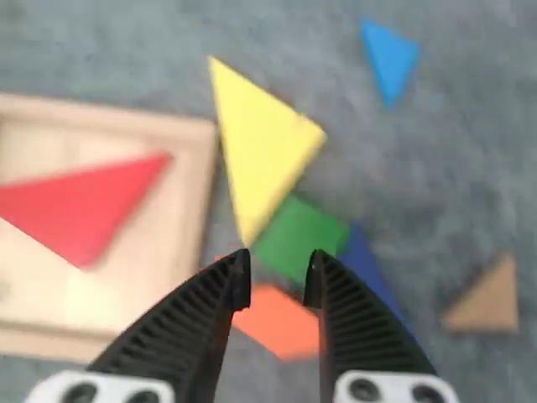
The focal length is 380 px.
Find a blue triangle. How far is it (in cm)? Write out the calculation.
Pixel: (389, 59)
Opposite edges: (372, 65), (417, 49)
Apparent span = √((417 - 372)² + (65 - 49)²) = 48 px
True span ≈ 2.4 cm
Distance = focal length × true span / apparent span = 380 × 2.4 / 48 = 19.0 cm
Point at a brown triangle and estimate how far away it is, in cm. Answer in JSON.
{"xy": [487, 301], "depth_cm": 18.4}
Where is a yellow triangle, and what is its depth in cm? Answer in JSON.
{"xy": [259, 147], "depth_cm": 18.7}
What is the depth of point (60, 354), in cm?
17.7
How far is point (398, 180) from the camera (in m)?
0.193
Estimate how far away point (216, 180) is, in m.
0.193
